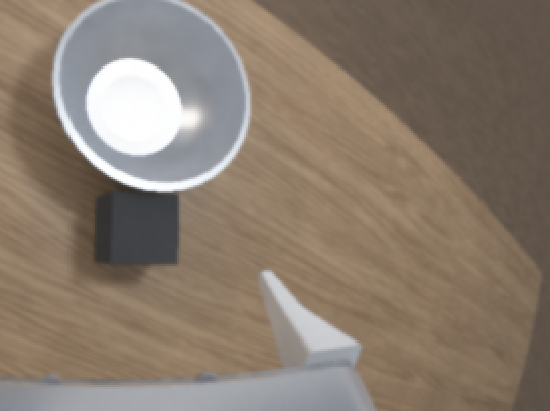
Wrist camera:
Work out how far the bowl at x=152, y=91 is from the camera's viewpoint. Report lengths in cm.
25.8 centimetres

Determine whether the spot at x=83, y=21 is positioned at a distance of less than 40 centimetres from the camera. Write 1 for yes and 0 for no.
1

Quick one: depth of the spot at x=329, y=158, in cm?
34.6 centimetres

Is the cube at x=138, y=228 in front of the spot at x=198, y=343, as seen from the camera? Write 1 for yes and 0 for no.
1

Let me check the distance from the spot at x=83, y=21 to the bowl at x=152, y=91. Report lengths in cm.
6.8 centimetres

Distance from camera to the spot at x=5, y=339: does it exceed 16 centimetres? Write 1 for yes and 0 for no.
1

